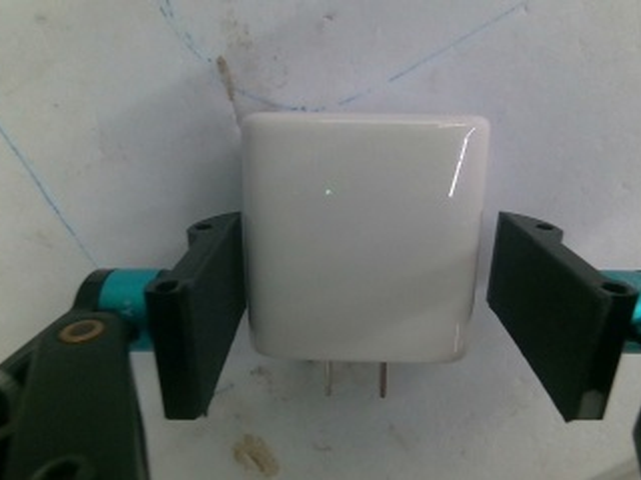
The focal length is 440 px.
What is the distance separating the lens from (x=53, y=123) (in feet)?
0.36

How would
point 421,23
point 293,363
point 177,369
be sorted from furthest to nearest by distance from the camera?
1. point 293,363
2. point 421,23
3. point 177,369

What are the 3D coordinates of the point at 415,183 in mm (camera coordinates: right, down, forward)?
(16, -10, 73)

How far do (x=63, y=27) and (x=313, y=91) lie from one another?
0.06 meters

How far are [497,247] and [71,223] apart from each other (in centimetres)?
10.6

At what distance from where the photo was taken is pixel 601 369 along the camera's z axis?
65mm

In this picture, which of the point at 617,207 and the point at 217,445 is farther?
the point at 217,445

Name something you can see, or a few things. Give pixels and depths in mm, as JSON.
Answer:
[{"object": "white charger", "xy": [361, 241], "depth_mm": 77}]

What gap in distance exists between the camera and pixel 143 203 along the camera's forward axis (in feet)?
0.37

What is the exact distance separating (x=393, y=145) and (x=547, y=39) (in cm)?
5.5

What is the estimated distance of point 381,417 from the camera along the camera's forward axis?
0.403 ft

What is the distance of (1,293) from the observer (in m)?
0.12

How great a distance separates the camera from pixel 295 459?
0.13 meters

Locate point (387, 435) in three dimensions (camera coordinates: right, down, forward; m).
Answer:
(0.019, 0.056, 0.124)

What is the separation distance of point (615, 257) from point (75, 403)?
118mm

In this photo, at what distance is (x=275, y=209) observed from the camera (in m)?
0.08

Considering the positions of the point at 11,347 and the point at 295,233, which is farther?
the point at 11,347

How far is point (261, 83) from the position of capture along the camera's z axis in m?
0.10
